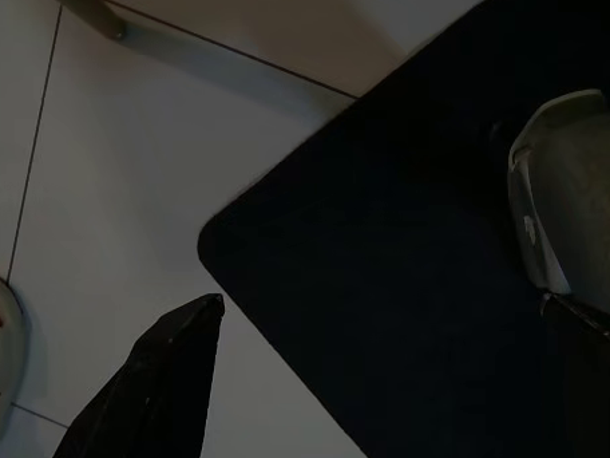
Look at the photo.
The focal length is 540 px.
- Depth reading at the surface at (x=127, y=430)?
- 7.0 centimetres
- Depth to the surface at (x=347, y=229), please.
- 39.1 centimetres
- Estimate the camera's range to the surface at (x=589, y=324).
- 8.7 centimetres
